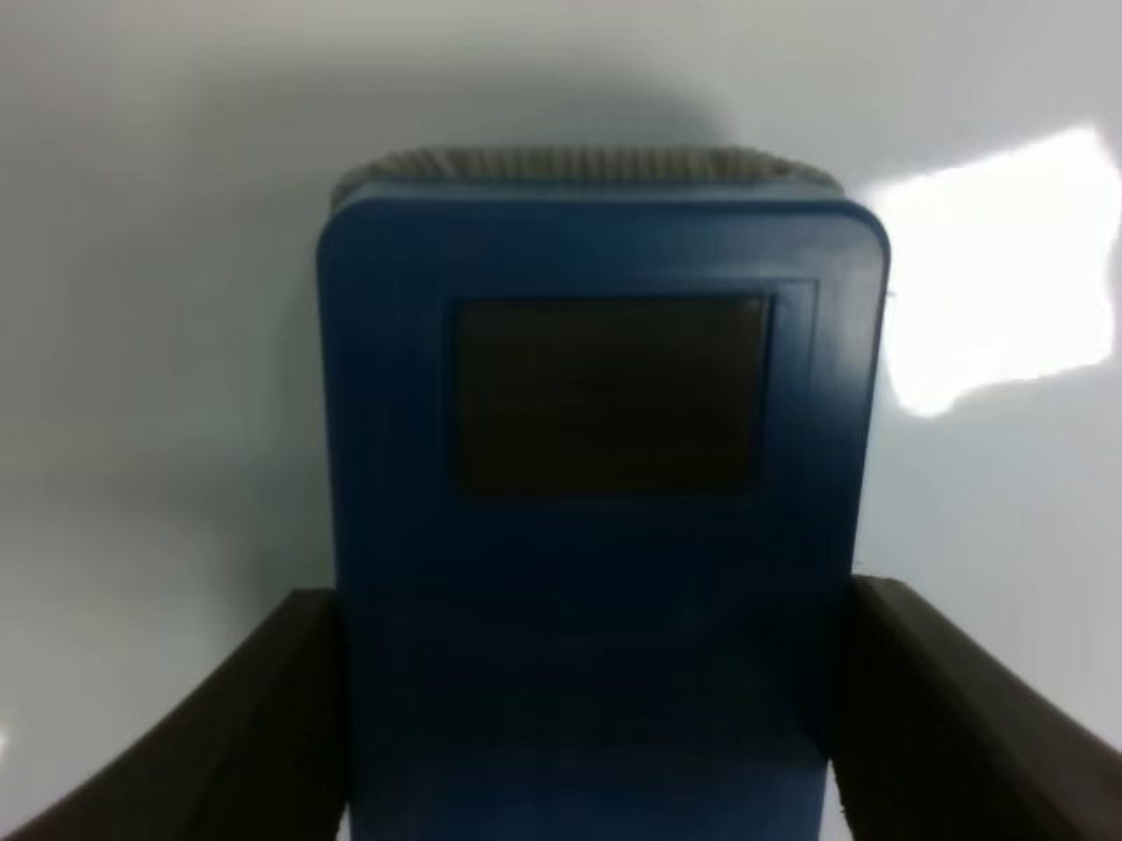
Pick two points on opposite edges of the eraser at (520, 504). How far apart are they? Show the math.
Physical size: about 5.2 cm
Endpoints: (333, 504), (858, 504)
Size in the image = 858 - 333 = 525 px
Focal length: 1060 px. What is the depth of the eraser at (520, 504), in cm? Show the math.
Distance = focal length * physical size / size in the image = 1060 * 5.2 / 525 = 10.5 cm
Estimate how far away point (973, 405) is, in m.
0.142
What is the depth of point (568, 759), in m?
0.113
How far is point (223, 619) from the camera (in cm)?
14.5
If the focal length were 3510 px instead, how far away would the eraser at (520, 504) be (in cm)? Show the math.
Distance = focal length * physical size / size in the image = 3510 * 5.2 / 525 = 34.8 cm
